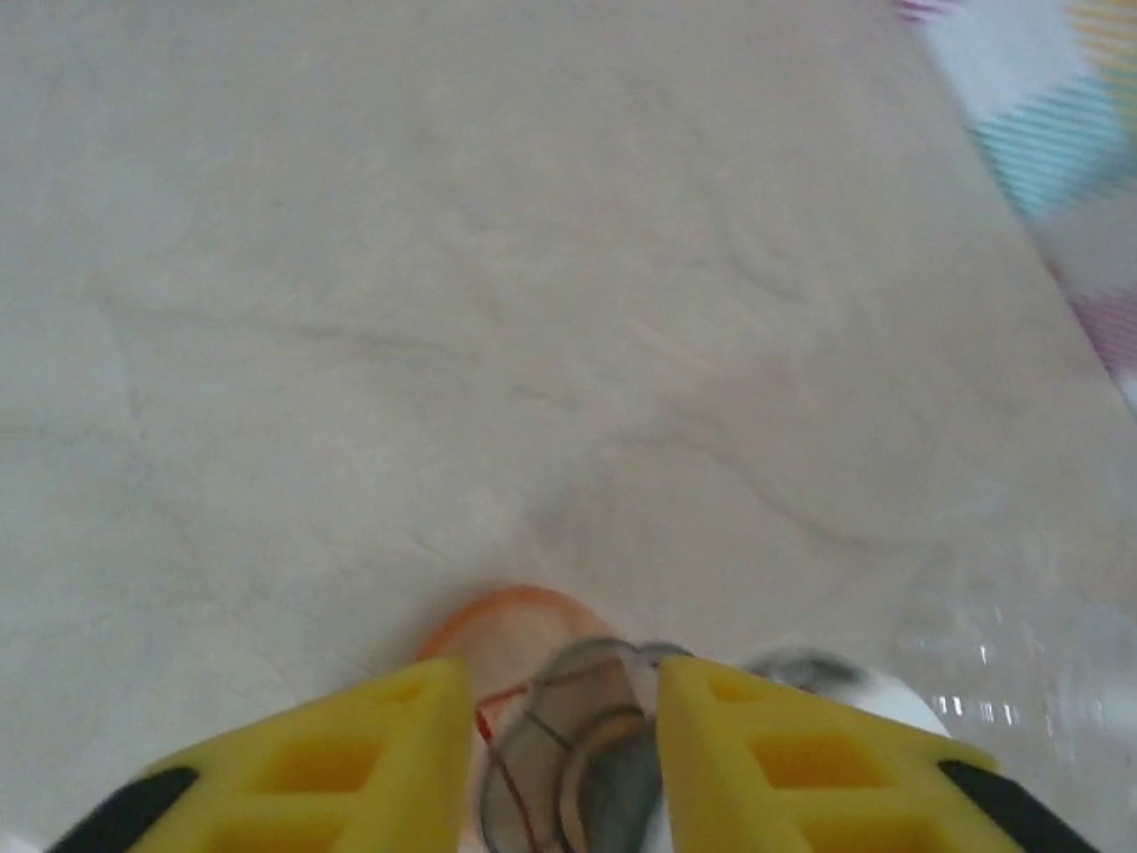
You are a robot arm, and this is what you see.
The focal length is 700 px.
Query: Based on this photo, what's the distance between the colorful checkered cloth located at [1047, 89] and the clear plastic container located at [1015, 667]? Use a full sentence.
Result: The distance separating the colorful checkered cloth located at [1047, 89] and the clear plastic container located at [1015, 667] is roughly 40.3 cm.
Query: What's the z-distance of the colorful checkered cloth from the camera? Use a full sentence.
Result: The range from the camera to the colorful checkered cloth is 47.4 cm.
